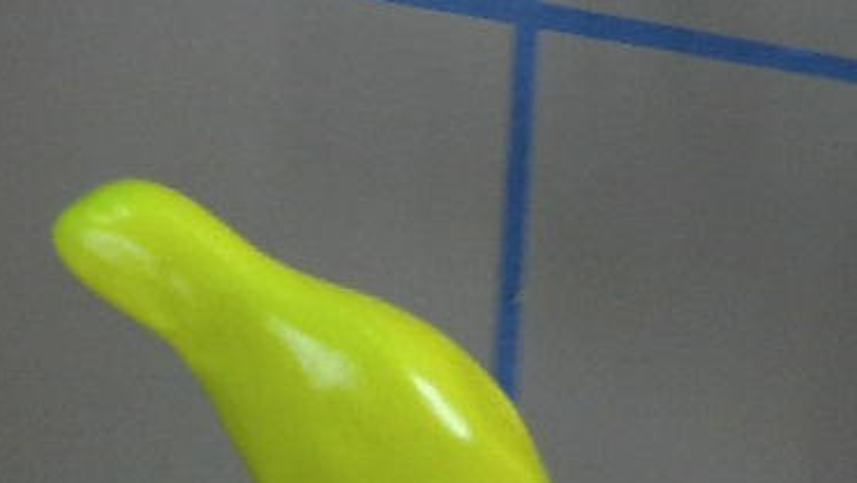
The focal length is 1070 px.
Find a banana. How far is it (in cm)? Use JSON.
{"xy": [393, 465], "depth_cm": 12.6}
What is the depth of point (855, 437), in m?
0.432
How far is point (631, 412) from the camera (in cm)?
39.6
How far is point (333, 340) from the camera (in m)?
0.133
